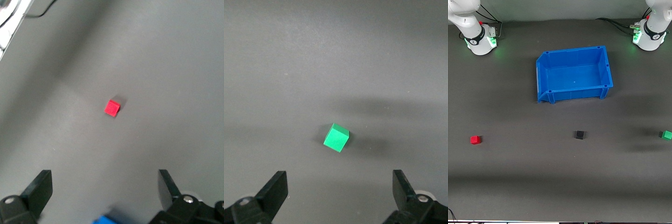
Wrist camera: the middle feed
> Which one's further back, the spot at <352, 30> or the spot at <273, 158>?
the spot at <273, 158>
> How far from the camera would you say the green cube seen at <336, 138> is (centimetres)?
32.6 centimeters
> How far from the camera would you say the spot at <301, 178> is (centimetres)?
38.8 centimeters
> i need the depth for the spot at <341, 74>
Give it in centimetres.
33.4 centimeters
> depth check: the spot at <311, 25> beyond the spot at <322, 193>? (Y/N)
N
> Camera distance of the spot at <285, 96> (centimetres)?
35.0 centimeters
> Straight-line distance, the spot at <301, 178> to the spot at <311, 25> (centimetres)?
30.2 centimeters
